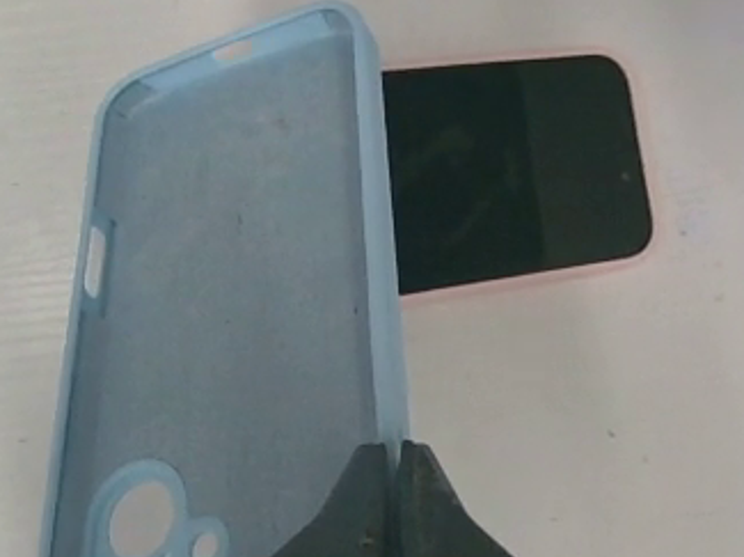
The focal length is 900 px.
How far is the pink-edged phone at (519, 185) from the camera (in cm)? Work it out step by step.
Actual size ≈ 6.8 cm
Edges: (509, 63), (527, 273)
Size in pixels = √((527 - 509)² + (273 - 63)²) = 211 px
Distance = focal length · actual size / size in pixels = 900 · 6.8 / 211 = 29.0 cm
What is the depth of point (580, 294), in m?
0.31
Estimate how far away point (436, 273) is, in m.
0.28
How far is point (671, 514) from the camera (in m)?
0.32
